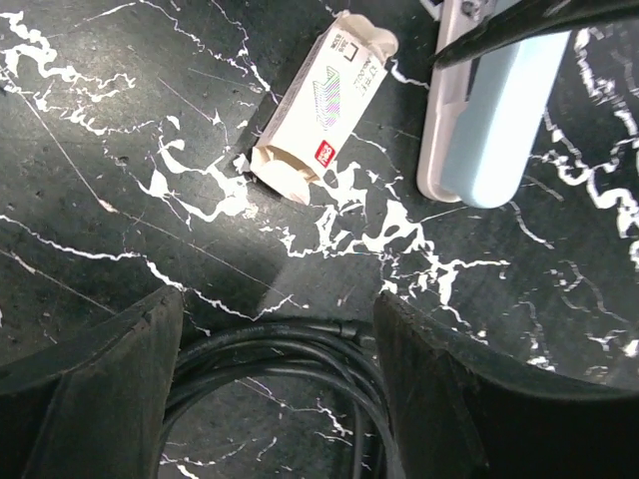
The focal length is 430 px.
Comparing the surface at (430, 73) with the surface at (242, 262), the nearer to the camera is the surface at (242, 262).
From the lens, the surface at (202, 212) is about 167 millimetres away.
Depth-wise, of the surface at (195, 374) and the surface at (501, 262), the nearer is the surface at (195, 374).
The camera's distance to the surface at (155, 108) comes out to 152 millimetres.
